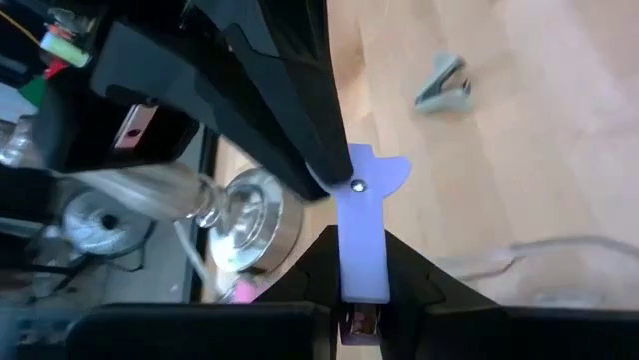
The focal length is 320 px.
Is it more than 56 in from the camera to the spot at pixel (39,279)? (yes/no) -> Yes.
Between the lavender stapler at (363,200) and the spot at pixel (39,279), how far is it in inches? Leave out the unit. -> 150
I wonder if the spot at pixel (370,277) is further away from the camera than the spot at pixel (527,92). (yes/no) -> No.
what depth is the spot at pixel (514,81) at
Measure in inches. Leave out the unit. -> 11
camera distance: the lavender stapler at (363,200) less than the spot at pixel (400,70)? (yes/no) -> Yes.
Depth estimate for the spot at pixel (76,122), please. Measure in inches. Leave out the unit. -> 5
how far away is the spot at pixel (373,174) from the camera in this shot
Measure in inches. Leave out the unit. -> 4
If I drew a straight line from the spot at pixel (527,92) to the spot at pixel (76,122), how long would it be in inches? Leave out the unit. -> 12
